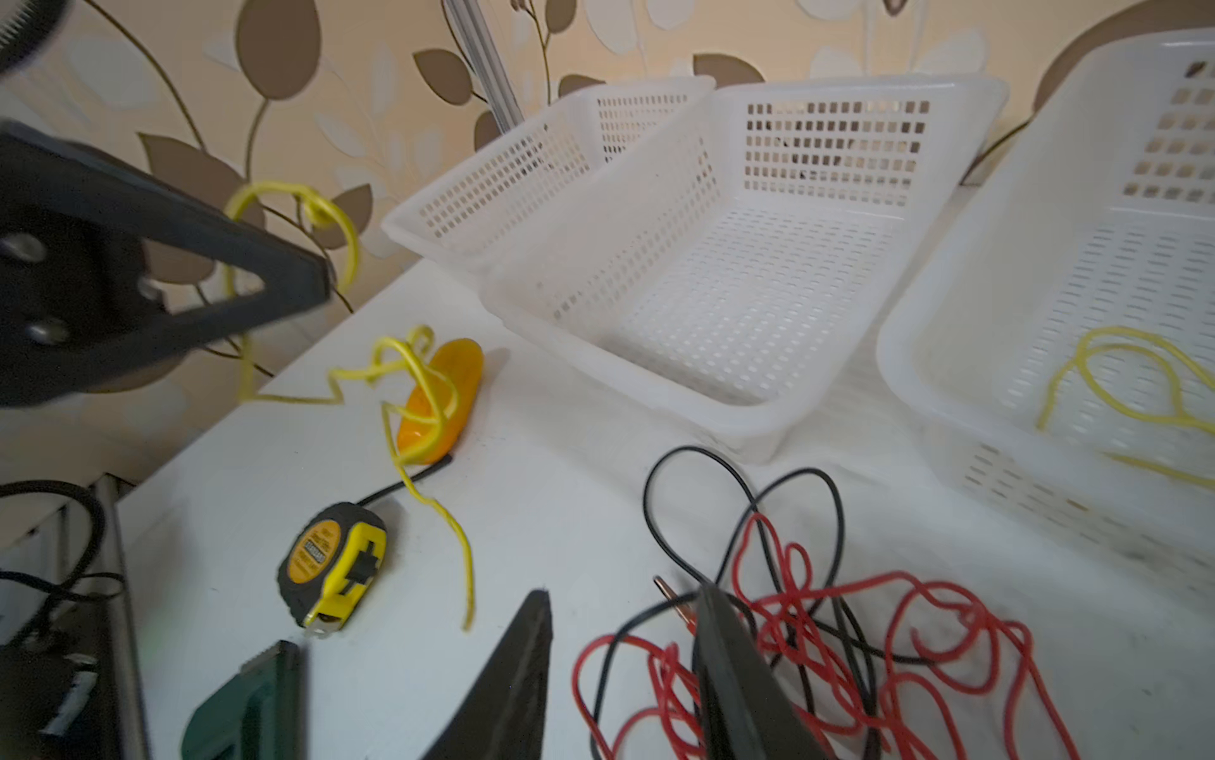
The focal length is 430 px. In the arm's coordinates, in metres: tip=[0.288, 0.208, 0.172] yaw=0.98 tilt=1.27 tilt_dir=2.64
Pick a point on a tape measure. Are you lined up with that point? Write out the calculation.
Tape measure: at (333, 565)
Going straight down, the gripper lands at: (707, 729)
Offset right in the picture ≈ -0.237 m
Offset up in the picture ≈ 0.088 m
Picture right, in the arm's axes = (cos(yaw), sin(yaw)) = (cos(0.98), sin(0.98)) = (0.557, 0.830)
Picture up, in the arm's axes = (-sin(yaw), cos(yaw)) = (-0.830, 0.557)
Move = offset right * picture right + offset up * picture up = -0.237 * (0.557, 0.830) + 0.088 * (-0.830, 0.557) = (-0.205, -0.148) m
Goal = tip + move = (0.288, 0.208) + (-0.205, -0.148) = (0.083, 0.060) m
Distance to move = sqrt((-0.205)^2 + (-0.148)^2) = 0.253 m
Lined up (within 0.02 m)? 0.253 >= 0.02, so no
